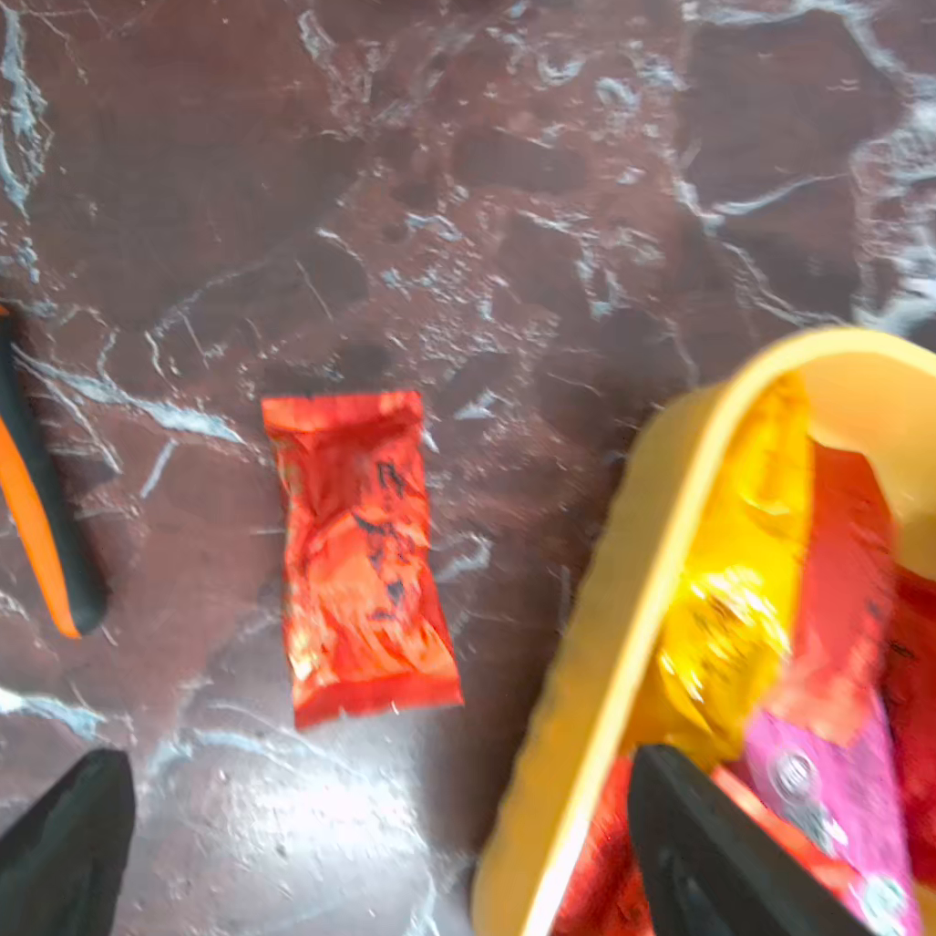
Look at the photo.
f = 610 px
Input: How far is the red tea bag near (365,630) in front of your fingers, counting only the gripper's forward direction?
Output: 0.080m
Input: how far left-right is the red tea bag near (365,630) relative to the hand
Output: left: 0.004m
